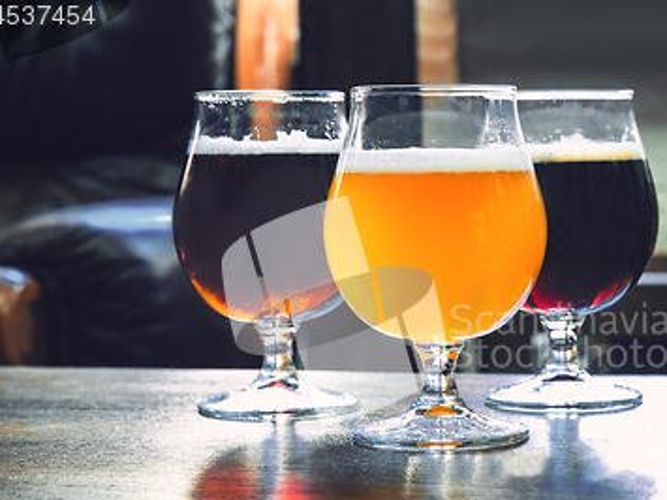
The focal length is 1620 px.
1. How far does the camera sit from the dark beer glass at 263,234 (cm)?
76.1 cm
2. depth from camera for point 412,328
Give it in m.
0.694 m
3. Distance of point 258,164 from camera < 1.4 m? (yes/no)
yes
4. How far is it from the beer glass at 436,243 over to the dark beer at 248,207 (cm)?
13.1 cm
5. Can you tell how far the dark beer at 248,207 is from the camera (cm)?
76.2 cm
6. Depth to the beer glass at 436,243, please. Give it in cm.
66.9 cm
